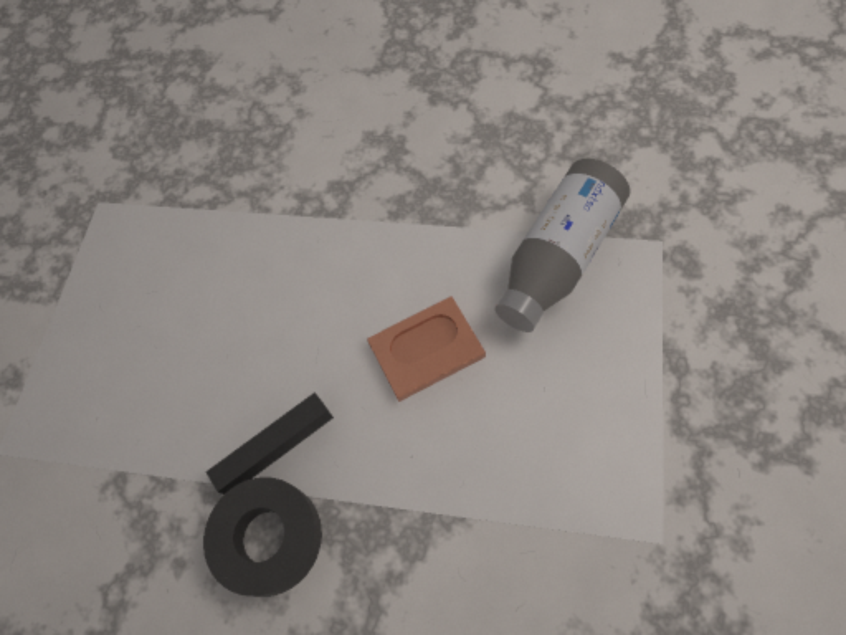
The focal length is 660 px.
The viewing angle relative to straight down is 25 degrees.
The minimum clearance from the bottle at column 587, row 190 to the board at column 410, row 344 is 0.020 m.
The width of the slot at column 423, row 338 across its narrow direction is 0.025 m.
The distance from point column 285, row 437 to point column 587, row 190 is 0.261 m.
